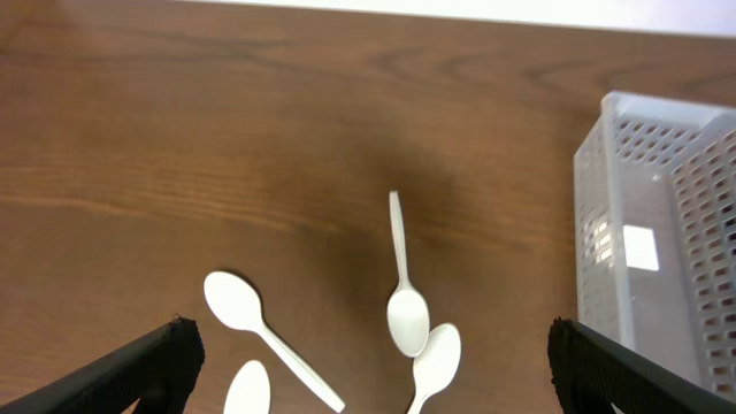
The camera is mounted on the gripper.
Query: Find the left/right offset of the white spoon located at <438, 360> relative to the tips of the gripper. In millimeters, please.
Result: right: 59 mm
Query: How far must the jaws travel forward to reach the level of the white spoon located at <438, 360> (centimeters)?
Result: 16.3 cm
